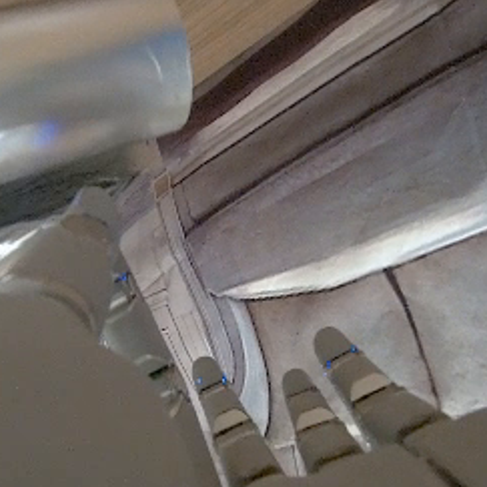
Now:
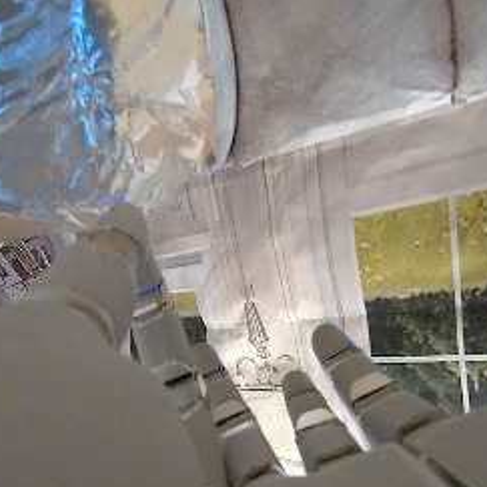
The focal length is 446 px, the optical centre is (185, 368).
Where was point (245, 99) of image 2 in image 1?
[275, 400]
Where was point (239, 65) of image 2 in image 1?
[270, 378]
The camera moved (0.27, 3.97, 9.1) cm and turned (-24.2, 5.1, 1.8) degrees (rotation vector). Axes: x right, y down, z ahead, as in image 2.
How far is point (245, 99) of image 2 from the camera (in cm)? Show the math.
Same point in image 1: (275, 400)
Lens distortion: small, but non-square pixels can throw off triangulation
Depth by eye ≈ 41.4 cm
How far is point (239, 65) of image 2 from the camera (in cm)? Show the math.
Same point in image 1: (270, 378)
Lens distortion: small, but non-square pixels can throw off triangulation
Depth by eye ≈ 40.1 cm
